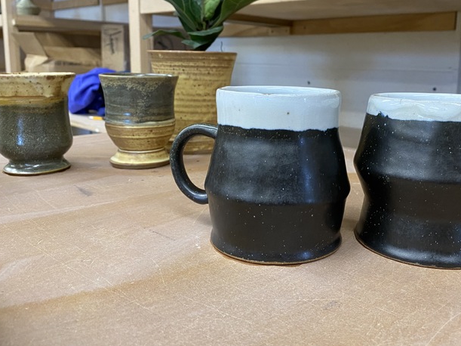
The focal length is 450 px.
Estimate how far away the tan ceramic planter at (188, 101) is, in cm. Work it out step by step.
Opposite edges: (192, 50), (192, 153)
Real size ~ 16.8 cm
Size in the image = 153 - 50 = 103 px
Depth = focal length * real size / size in the image = 450 * 16.8 / 103 = 73.4 cm
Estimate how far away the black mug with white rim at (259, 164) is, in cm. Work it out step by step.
Opposite edges: (171, 174), (346, 174)
Real size ~ 13.7 cm
Size in the image = 346 - 171 = 175 px
Depth = focal length * real size / size in the image = 450 * 13.7 / 175 = 35.2 cm
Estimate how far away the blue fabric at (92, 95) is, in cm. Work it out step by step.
Opposite edges: (99, 67), (99, 115)
Real size ~ 14.3 cm
Size in the image = 115 - 67 = 48 px
Depth = focal length * real size / size in the image = 450 * 14.3 / 48 = 134.1 cm
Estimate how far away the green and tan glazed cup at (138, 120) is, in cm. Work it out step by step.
Opposite edges: (138, 73), (138, 169)
Real size ~ 13.4 cm
Size in the image = 169 - 73 = 96 px
Depth = focal length * real size / size in the image = 450 * 13.4 / 96 = 62.8 cm
